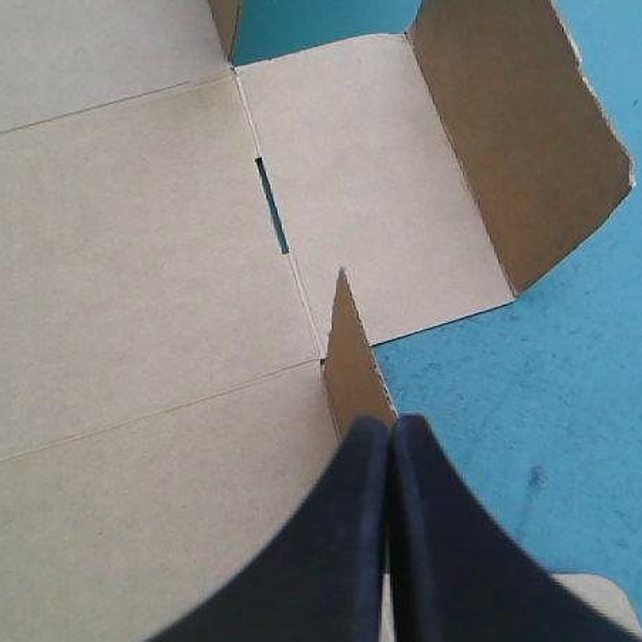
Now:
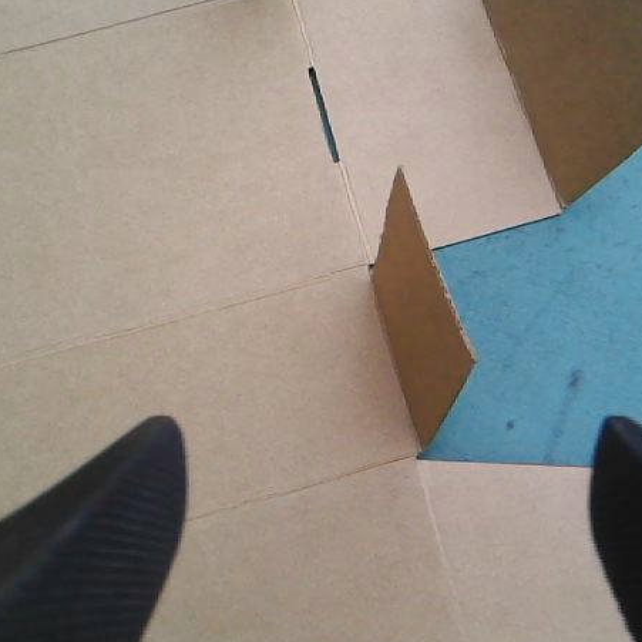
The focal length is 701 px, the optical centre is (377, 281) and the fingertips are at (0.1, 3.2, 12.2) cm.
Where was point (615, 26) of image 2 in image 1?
[556, 120]
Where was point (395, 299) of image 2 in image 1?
[343, 399]
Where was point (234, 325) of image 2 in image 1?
[179, 429]
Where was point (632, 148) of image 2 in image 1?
[579, 239]
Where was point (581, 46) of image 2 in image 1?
[524, 138]
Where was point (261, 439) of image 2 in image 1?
[206, 555]
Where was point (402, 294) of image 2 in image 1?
[349, 394]
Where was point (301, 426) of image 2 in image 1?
[248, 540]
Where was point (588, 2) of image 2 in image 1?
[529, 95]
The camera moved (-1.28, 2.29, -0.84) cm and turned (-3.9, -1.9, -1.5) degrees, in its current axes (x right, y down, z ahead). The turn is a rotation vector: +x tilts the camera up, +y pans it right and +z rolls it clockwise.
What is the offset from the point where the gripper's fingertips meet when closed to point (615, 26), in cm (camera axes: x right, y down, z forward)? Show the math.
In image 1: (556, 120)
Lens distortion: small
With the camera's turn undone = (556, 120) rotated by (3.9, 1.9, 1.5) degrees = (589, 72)
Shift in y = 72 - 26 = 46 px
Pixels from centre = 72 - 281 = -209 px
Depth = (focal length * move down - pixels from centre * move ahead) / shift = (701 * 2.29 - (-209) * (-0.84)) / 46 = (1605.29 - 175.56) / 46 = 1429.73 / 46 = 31.1 cm
Right of the camera = (x - centre x) * depth / focal length = (615 - 377) * 31.1 / 701 = 10.6 cm
Down from the camera = (y - centre y) * depth / focal length = (26 - 281) * 31.1 / 701 = -11.3 cm
From the fingertips = (right, down, depth) - fingertips = (10.6, -11.3, 31.1) - (0.1, 3.2, 12.2) = (10.5, -14.5, 18.9) cm
Between the fingers? no
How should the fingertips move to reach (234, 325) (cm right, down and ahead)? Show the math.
In image 1: (179, 429)
Lens distortion: small
With the camera's turn undone = (179, 429) rotated by (3.9, 1.9, 1.5) degrees = (203, 374)
Shift in y = 374 - 325 = 49 px
Pixels from centre = 374 - 281 = 93 px
Depth = (focal length * move down - pixels from centre * move ahead) / shift = (701 * 2.29 - 93 * (-0.84)) / 49 = (1605.29 - (-78.12)) / 49 = 1683.41 / 49 = 34.4 cm
Right of the camera = (x - centre x) * depth / focal length = (234 - 377) * 34.4 / 701 = -7.0 cm
Down from the camera = (y - centre y) * depth / focal length = (325 - 281) * 34.4 / 701 = 2.2 cm
From the fingertips = (right, down, depth) - fingertips = (-7.0, 2.2, 34.4) - (0.1, 3.2, 12.2) = (-7.1, -1.0, 22.2) cm
Between the fingers? no
